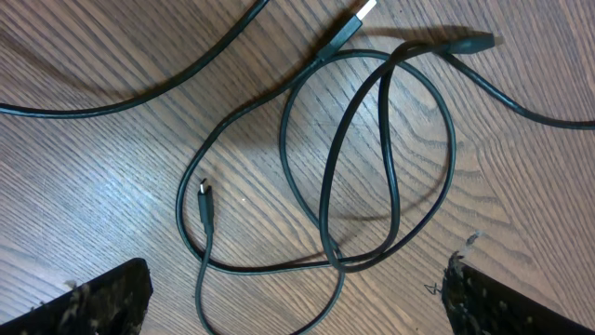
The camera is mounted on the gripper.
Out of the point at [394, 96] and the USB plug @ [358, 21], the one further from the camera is the point at [394, 96].
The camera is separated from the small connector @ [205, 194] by 20 cm.
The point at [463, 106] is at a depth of 20 cm.
